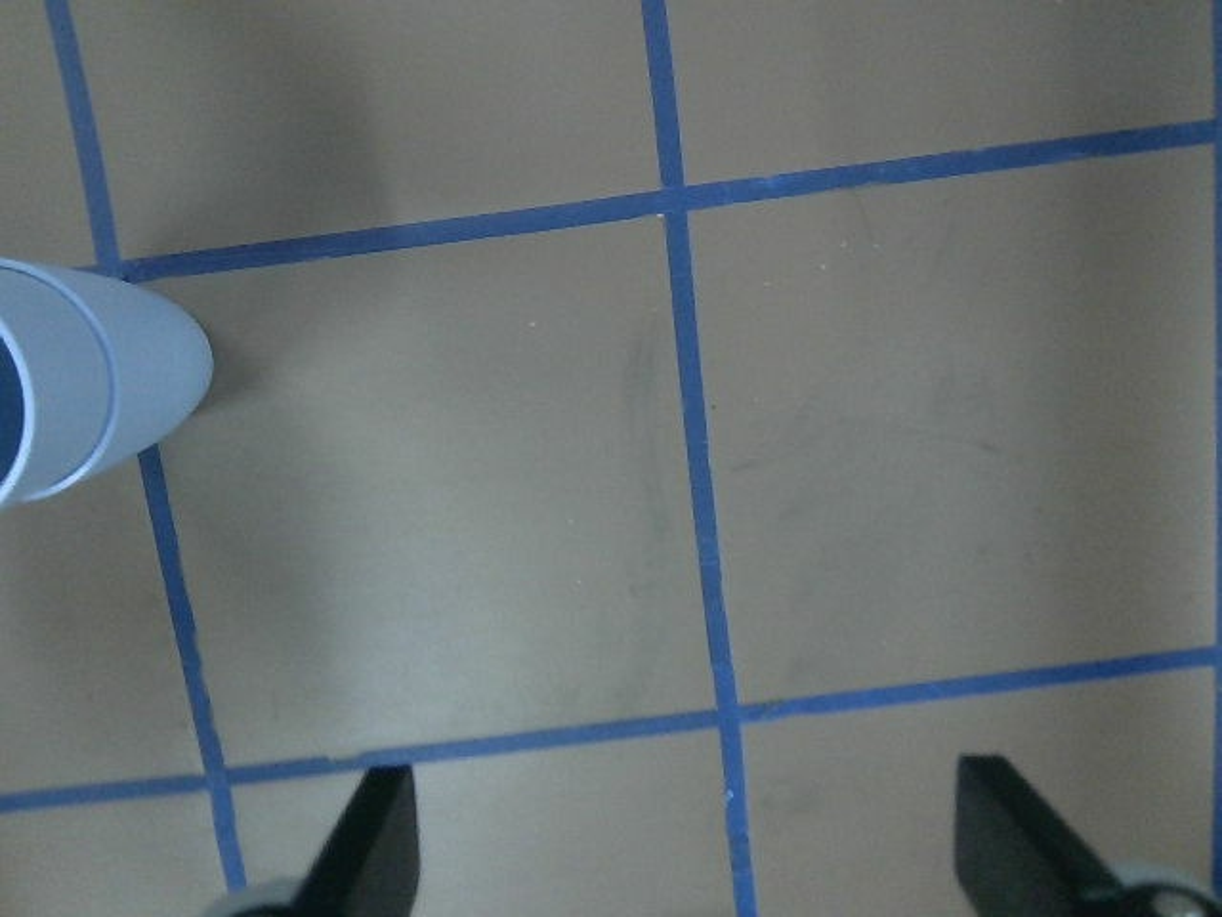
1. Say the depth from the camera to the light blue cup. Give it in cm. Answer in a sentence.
The z-distance from the camera to the light blue cup is 28.1 centimetres.
